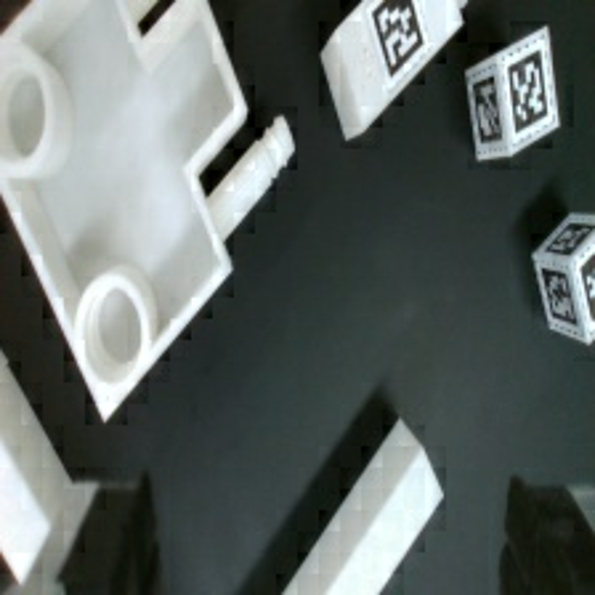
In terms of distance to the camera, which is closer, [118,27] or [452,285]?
[118,27]

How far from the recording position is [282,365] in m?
0.238

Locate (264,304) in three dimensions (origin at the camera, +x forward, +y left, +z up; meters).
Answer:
(0.234, 0.021, -0.004)

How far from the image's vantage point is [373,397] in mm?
249

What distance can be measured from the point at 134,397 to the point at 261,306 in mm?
73

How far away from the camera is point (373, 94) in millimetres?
206

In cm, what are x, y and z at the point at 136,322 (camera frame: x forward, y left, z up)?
(22.0, 8.6, -0.9)

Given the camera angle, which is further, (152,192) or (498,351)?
(498,351)

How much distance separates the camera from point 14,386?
0.690 feet

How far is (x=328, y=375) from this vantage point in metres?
0.243

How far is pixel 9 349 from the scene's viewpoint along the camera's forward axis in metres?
0.212

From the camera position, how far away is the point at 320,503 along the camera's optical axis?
0.814ft

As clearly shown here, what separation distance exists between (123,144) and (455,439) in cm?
21.3

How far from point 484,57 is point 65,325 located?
9.33 inches

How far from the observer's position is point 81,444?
22.1 centimetres

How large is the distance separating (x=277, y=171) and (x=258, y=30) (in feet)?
0.146

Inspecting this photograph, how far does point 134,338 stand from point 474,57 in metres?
0.211

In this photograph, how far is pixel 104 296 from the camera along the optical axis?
0.216m

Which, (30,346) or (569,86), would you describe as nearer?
(30,346)

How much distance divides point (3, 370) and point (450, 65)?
255 mm

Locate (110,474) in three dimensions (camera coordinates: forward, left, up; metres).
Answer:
(0.225, 0.102, -0.055)
